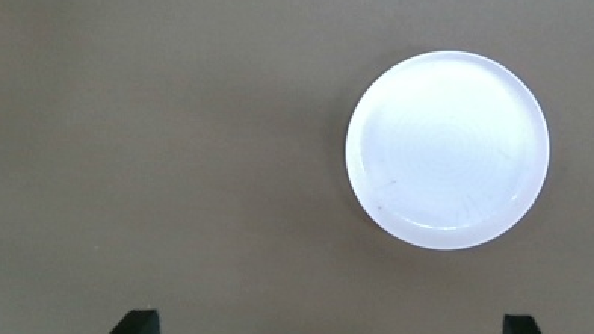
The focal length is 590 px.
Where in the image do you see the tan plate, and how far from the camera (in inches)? I don't see the tan plate anywhere in the frame.
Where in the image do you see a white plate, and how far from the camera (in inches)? (448,148), 21.6 inches
